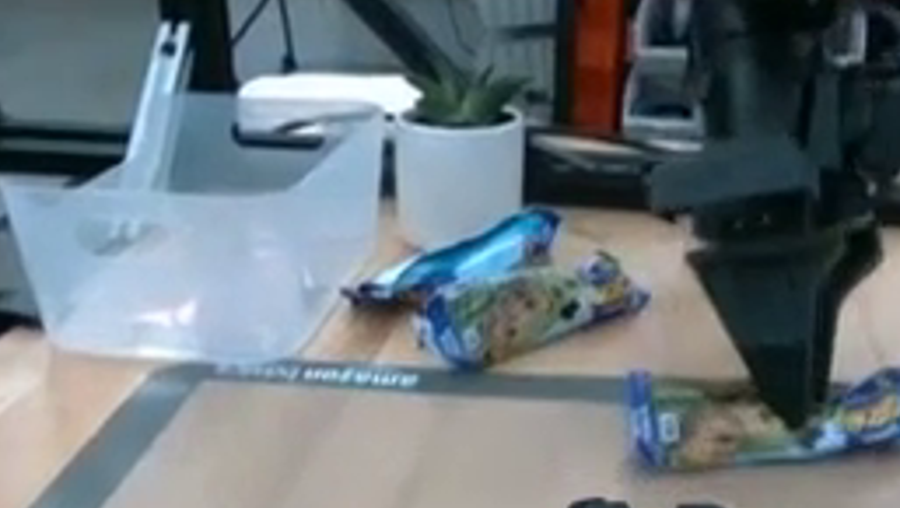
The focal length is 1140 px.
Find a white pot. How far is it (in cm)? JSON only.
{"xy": [457, 166], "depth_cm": 64.8}
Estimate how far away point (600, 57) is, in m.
2.744
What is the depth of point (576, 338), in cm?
57.1
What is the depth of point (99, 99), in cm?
306.4
